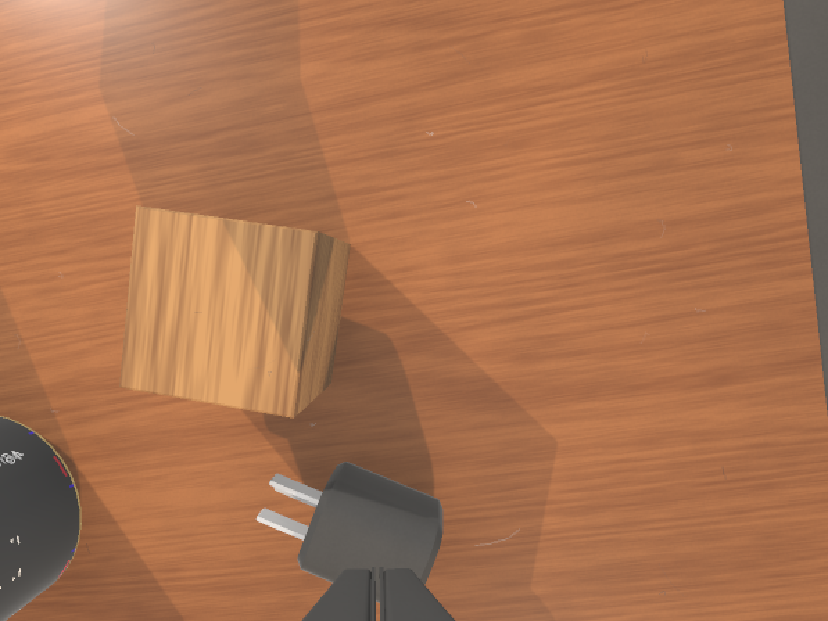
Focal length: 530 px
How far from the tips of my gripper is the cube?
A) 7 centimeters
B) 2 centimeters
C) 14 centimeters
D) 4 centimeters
A) 7 centimeters
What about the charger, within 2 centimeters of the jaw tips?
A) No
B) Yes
A) No
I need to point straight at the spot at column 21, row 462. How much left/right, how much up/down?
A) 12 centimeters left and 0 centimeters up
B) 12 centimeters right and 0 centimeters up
A) 12 centimeters left and 0 centimeters up
